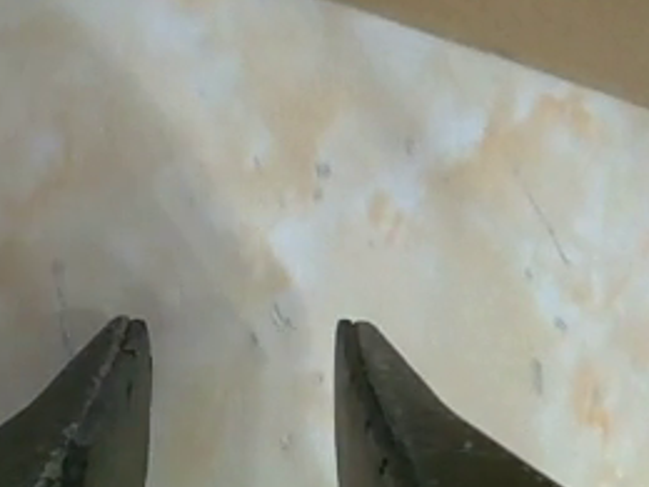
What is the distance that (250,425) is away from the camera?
0.164 m

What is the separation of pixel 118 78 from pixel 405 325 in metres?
0.065

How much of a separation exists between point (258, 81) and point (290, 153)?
0.044 ft

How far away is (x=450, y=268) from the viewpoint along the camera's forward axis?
0.651ft

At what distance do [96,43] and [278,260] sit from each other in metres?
0.045

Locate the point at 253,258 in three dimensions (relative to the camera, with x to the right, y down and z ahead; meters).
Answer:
(-0.012, 0.002, 0.172)

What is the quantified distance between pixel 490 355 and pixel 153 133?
76 mm

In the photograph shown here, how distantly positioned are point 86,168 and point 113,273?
1.6 centimetres

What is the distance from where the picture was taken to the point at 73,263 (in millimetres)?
152

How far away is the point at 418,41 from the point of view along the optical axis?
208 mm

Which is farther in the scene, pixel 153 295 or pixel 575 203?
pixel 575 203

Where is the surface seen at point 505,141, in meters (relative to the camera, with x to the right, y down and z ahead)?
(0.035, -0.020, 0.217)

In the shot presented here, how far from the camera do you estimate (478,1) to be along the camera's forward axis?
220 mm

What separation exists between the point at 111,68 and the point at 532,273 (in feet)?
0.307

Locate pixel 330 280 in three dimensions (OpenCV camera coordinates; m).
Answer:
(0.001, 0.006, 0.180)

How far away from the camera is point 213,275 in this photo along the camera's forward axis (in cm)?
16.6

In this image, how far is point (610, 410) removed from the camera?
0.216 m

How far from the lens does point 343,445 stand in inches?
5.19

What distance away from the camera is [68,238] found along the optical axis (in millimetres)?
152
